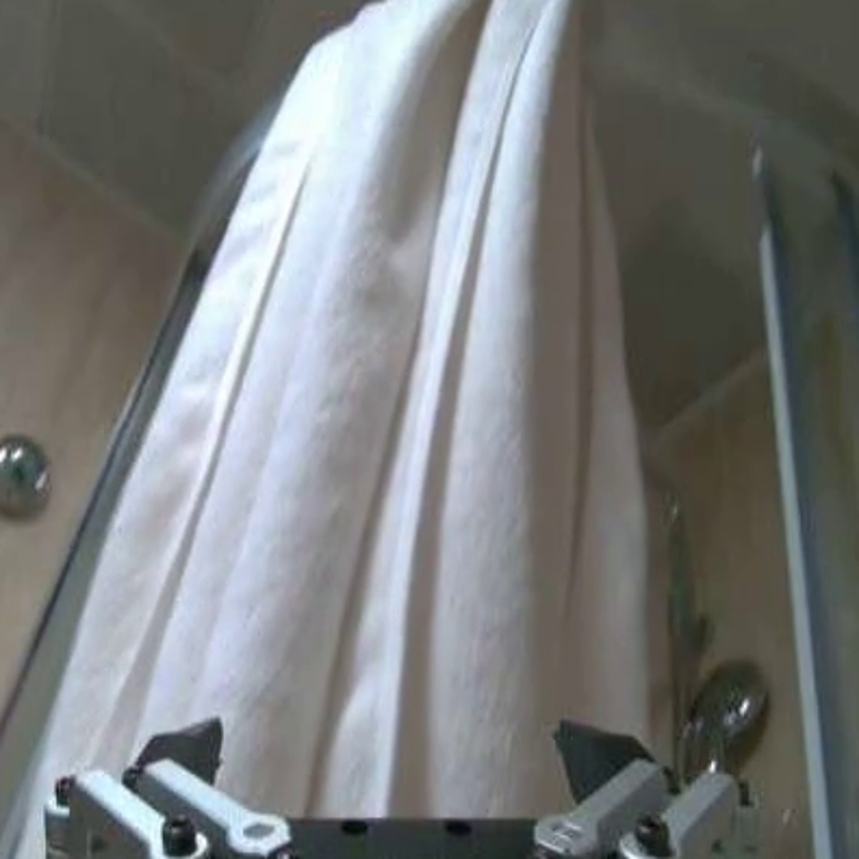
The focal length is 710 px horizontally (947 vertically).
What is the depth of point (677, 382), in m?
1.232
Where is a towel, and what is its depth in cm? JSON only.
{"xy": [374, 556], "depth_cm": 29.5}
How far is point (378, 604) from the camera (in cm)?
28.5
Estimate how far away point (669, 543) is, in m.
1.184
